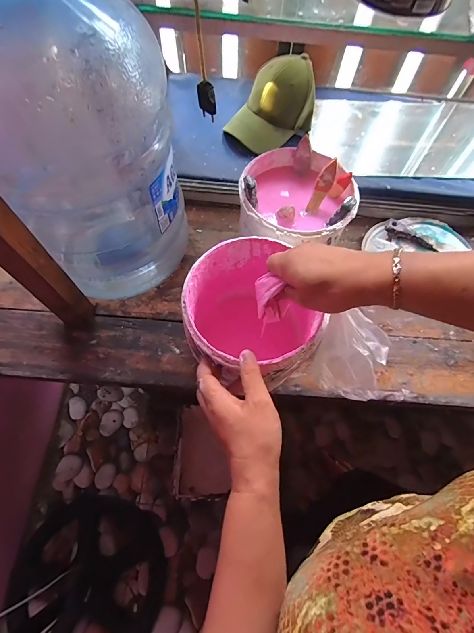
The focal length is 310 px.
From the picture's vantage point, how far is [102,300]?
1.848 feet

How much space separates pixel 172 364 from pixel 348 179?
41.0cm

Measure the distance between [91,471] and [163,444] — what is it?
0.236 metres

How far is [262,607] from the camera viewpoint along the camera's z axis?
0.813 feet

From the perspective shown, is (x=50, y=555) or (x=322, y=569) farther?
(x=50, y=555)

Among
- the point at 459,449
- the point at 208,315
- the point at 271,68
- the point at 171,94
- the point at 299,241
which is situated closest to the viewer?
the point at 299,241

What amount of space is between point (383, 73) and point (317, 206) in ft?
1.930

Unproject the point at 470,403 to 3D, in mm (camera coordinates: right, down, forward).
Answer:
(385, 143, 518)

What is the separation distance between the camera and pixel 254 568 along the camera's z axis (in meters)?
0.255

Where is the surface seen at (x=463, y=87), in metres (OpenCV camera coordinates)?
(0.597, -0.602, 0.828)

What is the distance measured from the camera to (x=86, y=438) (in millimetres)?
1065

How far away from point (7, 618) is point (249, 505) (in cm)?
107.1

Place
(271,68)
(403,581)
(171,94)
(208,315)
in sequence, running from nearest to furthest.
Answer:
(403,581) < (208,315) < (271,68) < (171,94)

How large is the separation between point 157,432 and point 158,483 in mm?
159

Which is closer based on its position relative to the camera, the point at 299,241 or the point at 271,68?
the point at 299,241

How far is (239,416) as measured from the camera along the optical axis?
11.34 inches

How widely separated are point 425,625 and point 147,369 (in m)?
0.439

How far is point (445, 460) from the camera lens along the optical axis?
108.7 cm

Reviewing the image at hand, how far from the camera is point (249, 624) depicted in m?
0.246

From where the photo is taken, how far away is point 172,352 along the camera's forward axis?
0.539 metres

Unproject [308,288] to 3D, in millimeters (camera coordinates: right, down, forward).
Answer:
(68, -26, 296)

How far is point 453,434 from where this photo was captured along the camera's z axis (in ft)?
3.632

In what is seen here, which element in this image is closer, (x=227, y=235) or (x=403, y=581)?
(x=403, y=581)
